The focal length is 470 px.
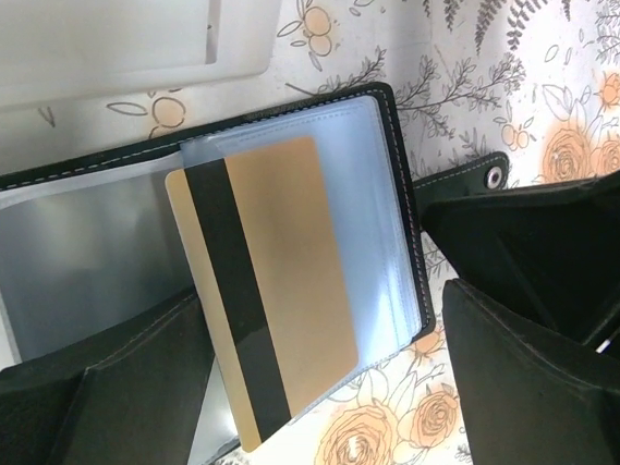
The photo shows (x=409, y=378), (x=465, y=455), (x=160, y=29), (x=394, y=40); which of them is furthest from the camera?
(x=465, y=455)

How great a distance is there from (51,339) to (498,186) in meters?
0.181

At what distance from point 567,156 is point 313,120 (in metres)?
0.155

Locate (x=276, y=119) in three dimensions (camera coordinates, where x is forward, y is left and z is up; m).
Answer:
(0.144, 0.010, 0.035)

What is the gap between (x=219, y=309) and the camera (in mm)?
128

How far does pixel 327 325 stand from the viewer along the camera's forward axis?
0.492ft

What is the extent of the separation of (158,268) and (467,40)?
0.154 m

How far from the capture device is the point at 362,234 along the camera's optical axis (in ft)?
0.519

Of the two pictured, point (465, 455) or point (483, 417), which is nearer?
point (483, 417)

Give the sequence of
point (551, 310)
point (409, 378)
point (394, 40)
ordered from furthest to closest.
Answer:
point (409, 378), point (394, 40), point (551, 310)

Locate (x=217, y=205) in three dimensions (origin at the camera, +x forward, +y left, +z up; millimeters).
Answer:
(126, 24, 7)

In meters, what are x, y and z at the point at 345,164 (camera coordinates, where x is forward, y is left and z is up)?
(0.153, -0.012, 0.022)

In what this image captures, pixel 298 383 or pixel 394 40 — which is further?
pixel 394 40

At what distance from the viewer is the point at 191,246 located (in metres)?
0.122

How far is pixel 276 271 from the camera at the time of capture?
138mm

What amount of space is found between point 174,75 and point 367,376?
0.133 metres

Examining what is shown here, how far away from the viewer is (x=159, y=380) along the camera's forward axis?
0.333 ft

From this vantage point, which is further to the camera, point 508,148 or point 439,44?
point 508,148

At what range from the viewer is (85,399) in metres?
0.073

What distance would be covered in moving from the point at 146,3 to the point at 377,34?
0.324 ft

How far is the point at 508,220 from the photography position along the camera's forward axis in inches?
5.70

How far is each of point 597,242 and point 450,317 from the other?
0.150 feet

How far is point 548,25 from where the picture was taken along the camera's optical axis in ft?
0.705
